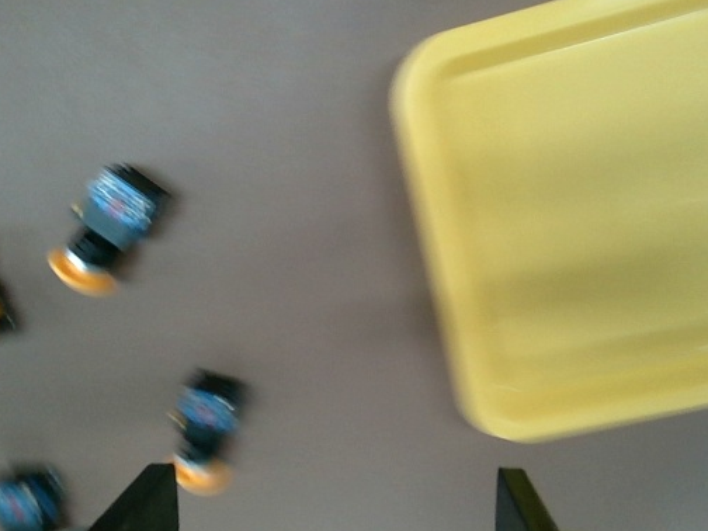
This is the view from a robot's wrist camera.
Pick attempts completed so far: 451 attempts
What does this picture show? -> A slightly blurry view from above shows a shallow tray on the right, several small dark objects with blue labels or orange ends on the left, and two dark gripper tips at the bottom edge.
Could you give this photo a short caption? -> Tray and small dark objects on a tabletop
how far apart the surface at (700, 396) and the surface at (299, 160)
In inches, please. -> About 11.8 inches, straight-line.
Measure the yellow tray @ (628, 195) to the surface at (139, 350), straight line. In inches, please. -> roughly 13.6 inches
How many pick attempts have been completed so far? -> So far, 451 pick attempts have been completed.
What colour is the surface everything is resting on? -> The surface is grey.
